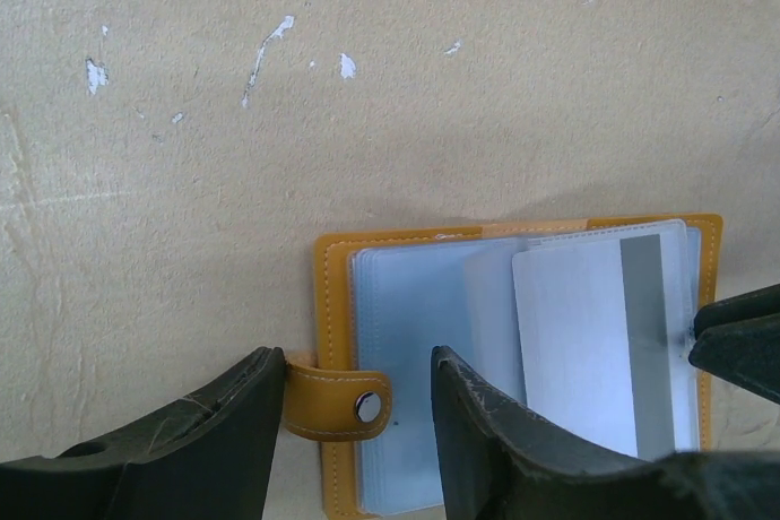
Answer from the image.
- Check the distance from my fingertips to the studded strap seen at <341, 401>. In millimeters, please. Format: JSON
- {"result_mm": 14}
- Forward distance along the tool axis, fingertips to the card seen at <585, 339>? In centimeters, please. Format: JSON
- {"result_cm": 1.6}
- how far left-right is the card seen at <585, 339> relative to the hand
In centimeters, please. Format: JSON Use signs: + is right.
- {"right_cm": 7.9}
